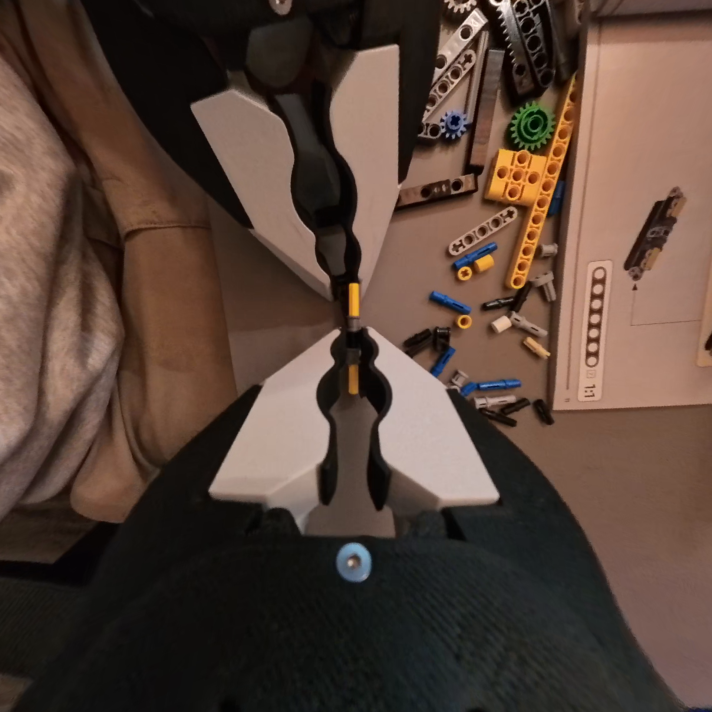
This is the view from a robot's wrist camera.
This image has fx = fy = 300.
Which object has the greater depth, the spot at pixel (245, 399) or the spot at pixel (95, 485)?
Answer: It would be the spot at pixel (95, 485).
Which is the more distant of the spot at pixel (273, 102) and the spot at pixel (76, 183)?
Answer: That's the spot at pixel (76, 183).
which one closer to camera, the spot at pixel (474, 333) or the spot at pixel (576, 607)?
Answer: The spot at pixel (576, 607) is the nearer one.
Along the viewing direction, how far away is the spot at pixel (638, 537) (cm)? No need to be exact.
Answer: About 20 cm.
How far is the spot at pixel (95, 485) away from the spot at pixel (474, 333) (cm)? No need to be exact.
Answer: ~29 cm
